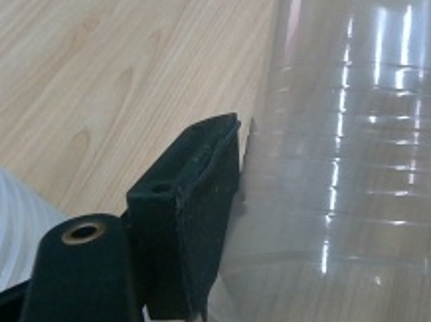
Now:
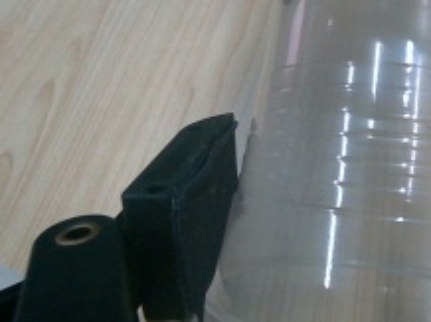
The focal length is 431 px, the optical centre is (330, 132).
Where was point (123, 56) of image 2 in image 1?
[199, 50]
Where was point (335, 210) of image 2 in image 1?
moved
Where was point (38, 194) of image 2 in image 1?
[111, 171]
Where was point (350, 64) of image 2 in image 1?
moved
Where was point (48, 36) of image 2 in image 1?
[131, 27]
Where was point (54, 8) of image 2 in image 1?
[138, 3]
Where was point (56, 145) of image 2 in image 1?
[130, 127]
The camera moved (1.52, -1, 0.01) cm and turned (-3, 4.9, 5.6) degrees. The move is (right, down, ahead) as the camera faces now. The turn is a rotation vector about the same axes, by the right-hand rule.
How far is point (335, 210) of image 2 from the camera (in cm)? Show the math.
Match in image 1: it moved, so can't triangulate
Estimated depth ≈ 7.4 cm
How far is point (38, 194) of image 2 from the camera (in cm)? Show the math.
Match in image 1: (111, 171)
Lens distortion: small
Corrected for the turn = (111, 171) rotated by (3, -4.9, -5.6) degrees = (68, 174)
Disparity in x = 68 - 38 = 30 px
Pixels from centre = 68 - 330 = -262 px
Depth = (focal length · move right - pixels from centre · move ahead) / disparity = (431 · 1.52 - (-262) · 0.01) / 30 = (655.12 - (-2.62)) / 30 = 657.74 / 30 = 21.9 cm
